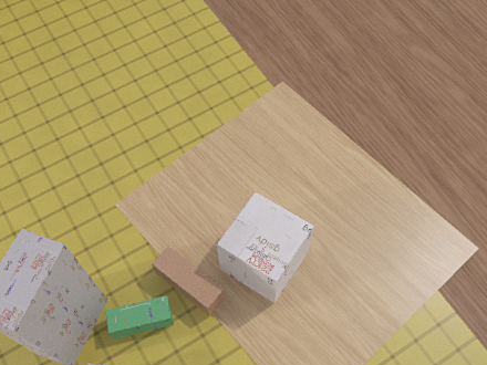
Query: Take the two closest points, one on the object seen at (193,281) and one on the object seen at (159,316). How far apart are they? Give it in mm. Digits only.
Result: 19
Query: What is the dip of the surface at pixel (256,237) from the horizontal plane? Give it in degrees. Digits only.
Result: 0
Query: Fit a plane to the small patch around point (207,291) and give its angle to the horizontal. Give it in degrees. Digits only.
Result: 0
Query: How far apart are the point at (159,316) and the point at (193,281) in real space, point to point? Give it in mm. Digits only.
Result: 65
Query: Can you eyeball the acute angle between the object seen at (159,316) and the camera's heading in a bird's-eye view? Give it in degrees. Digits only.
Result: 78
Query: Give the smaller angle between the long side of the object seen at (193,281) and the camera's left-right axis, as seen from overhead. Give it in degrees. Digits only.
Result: 39
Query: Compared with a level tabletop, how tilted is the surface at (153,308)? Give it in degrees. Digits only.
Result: 0
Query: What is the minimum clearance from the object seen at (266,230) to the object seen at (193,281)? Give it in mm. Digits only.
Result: 28
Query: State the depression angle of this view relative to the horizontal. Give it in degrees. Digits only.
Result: 61
